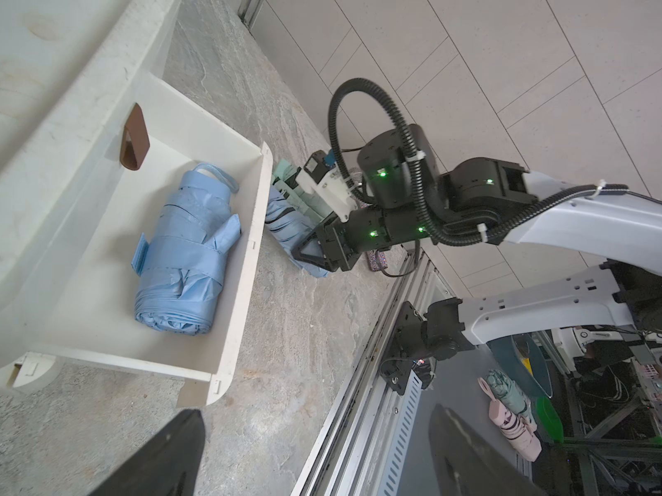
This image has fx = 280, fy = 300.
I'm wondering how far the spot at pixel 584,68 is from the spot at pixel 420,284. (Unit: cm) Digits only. 48.8
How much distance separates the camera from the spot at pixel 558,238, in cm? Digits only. 30.6
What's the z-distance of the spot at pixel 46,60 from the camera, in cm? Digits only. 11.9
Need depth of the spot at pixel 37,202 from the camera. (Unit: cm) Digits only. 9.3
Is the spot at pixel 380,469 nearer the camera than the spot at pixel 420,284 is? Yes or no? Yes
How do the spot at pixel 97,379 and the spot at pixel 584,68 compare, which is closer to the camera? spot at pixel 97,379
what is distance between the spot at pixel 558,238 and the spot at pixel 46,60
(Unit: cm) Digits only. 41.5
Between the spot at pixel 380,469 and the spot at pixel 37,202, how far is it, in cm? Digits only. 52.5
